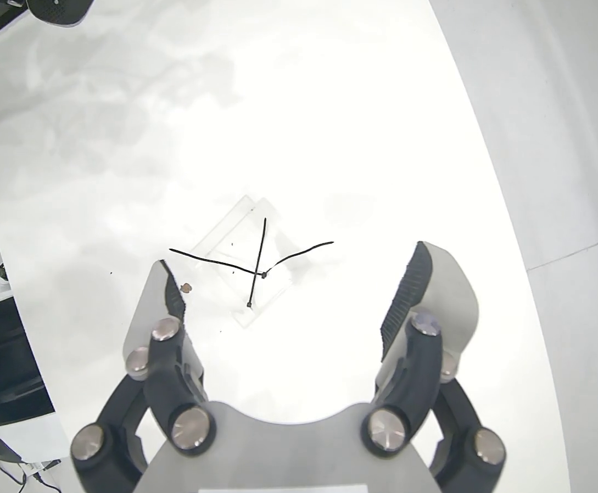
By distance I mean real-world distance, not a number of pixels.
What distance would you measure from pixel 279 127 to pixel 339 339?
0.777 feet

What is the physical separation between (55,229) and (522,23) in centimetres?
118.6

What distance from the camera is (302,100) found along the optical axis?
27.5 centimetres

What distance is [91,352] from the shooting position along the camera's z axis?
1.038ft

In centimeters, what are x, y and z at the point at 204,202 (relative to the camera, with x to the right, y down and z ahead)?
(-10.6, -4.7, 29.6)

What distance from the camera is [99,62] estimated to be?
11.46 inches

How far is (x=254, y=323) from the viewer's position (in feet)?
0.977

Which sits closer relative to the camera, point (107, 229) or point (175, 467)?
point (175, 467)

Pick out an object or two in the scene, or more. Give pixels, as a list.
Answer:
- straight tie [260, 244]
- small clear plastic sheet [279, 290]

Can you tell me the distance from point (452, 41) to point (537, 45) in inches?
10.06

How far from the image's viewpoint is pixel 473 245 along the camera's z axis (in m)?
0.268

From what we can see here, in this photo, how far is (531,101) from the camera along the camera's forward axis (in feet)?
2.246

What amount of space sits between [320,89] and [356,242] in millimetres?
168

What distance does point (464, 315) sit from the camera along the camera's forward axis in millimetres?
80

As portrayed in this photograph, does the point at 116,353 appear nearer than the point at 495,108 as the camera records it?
Yes

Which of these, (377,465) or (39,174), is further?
(39,174)

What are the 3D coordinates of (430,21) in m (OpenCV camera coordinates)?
(0.140, -0.238, 0.255)

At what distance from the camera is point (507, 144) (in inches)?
27.64
